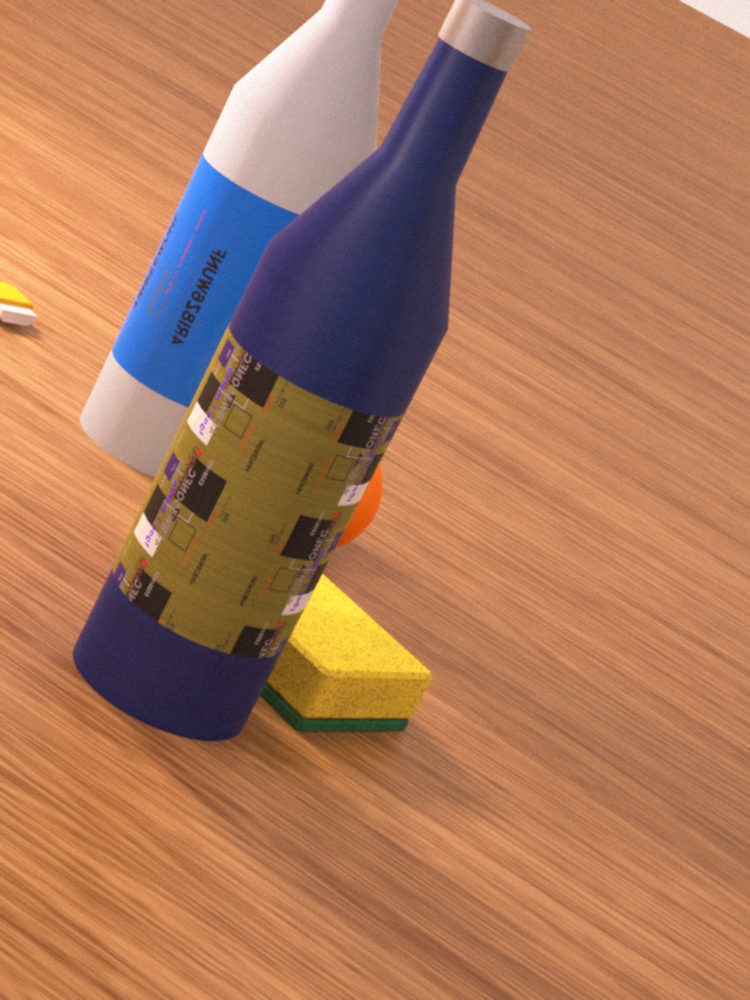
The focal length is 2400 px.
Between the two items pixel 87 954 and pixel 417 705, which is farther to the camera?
pixel 417 705

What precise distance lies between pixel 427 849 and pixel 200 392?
202 mm

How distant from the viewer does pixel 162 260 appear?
116.8 cm

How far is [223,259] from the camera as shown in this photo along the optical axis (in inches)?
45.13

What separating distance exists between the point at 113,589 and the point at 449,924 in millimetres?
184

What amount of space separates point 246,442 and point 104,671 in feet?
0.37

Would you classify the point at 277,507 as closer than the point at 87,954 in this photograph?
No

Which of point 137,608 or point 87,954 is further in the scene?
point 137,608

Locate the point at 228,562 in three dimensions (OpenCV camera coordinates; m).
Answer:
(-0.056, 0.024, 0.912)

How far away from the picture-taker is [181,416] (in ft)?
3.85

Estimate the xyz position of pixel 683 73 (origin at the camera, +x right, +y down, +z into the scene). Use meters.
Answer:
(0.530, -0.733, 4.124)

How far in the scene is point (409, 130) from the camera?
883 mm

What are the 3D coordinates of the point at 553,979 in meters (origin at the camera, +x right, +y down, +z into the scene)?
(0.067, 0.180, 0.902)

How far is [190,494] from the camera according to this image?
91.3cm

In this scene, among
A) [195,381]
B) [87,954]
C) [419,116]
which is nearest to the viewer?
[87,954]

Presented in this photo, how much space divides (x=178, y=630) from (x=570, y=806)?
0.743 feet

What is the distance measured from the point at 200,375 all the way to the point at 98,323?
0.21 metres

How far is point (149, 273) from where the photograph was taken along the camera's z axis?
1.18 m

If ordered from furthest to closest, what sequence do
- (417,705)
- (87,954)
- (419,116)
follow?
(417,705) → (419,116) → (87,954)

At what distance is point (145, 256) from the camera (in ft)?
5.03

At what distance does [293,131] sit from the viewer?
112.5 centimetres

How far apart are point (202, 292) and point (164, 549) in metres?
0.26

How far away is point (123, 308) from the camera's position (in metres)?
1.41
